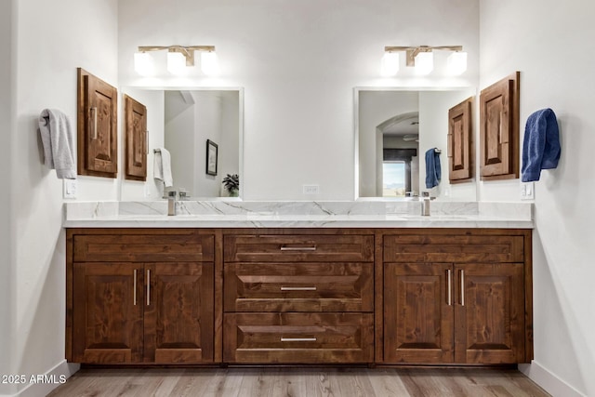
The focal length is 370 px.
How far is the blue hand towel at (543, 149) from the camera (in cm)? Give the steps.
Edge pixels: (541, 109), (537, 181)
Actual size ≈ 34.4 cm
Size in the image = sqrt((541 - 537)^2 + (181 - 109)^2) = 72 px
Depth = focal length * actual size / size in the image = 370 * 34.4 / 72 = 176.8 cm
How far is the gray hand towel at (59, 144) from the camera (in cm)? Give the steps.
Edge pixels: (52, 109), (62, 179)
Actual size ≈ 33.5 cm
Size in the image = sqrt((62 - 52)^2 + (179 - 109)^2) = 71 px
Depth = focal length * actual size / size in the image = 370 * 33.5 / 71 = 174.6 cm
